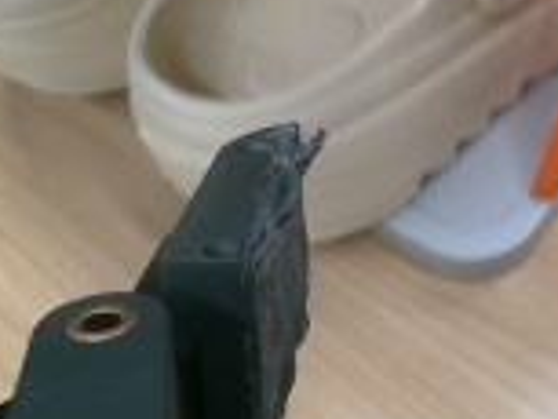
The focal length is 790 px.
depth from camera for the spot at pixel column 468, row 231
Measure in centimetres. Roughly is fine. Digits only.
22
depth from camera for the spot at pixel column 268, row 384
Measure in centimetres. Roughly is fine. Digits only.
8
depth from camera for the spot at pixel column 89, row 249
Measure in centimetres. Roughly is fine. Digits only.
26
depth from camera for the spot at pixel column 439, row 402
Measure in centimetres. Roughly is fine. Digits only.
21
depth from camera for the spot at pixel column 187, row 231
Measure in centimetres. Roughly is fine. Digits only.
8
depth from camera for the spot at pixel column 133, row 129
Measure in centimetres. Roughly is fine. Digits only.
29
